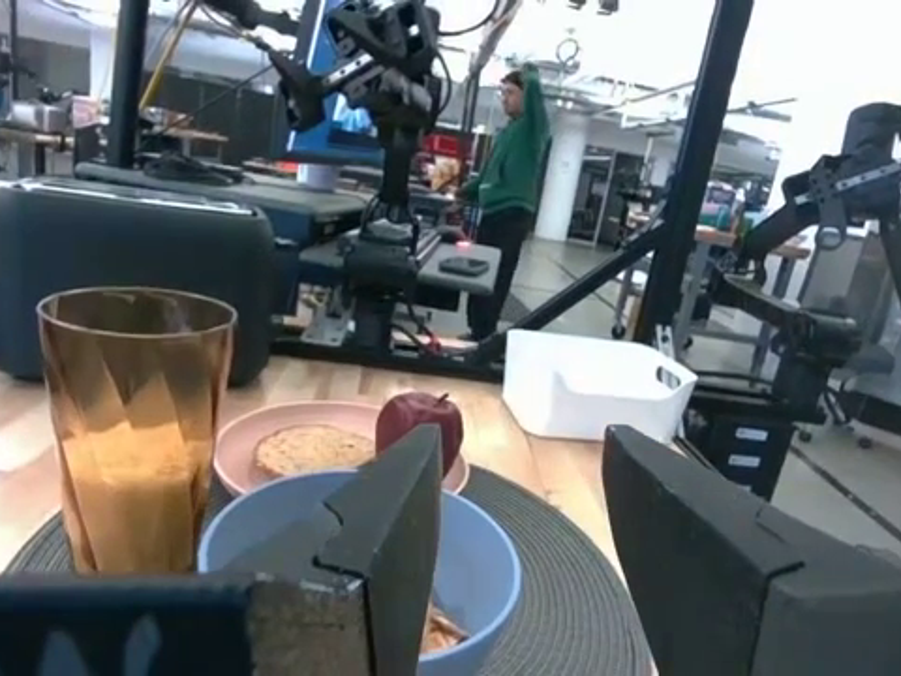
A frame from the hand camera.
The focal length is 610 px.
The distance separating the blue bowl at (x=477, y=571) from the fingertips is 24.1 centimeters.
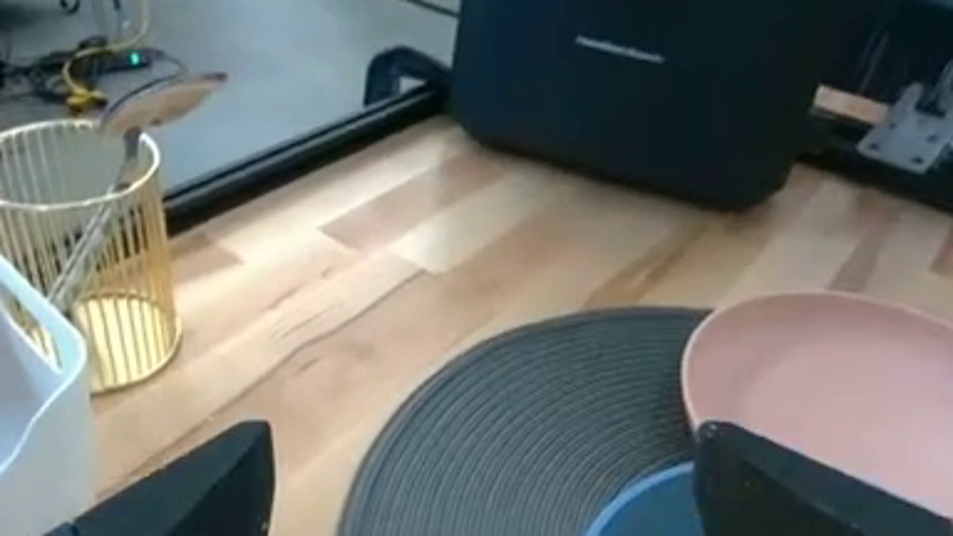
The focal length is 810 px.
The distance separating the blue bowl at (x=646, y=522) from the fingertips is 17.3 centimeters.
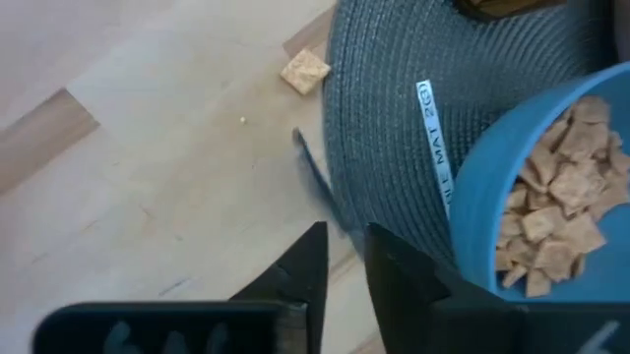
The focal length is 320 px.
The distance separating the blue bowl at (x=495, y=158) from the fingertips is 7.4 centimeters.
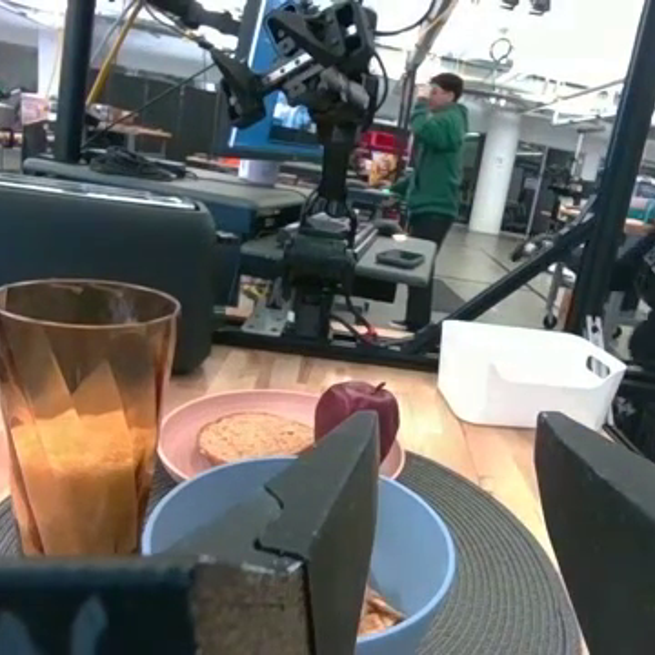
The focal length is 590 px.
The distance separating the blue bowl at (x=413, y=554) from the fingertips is 24.1 centimeters.
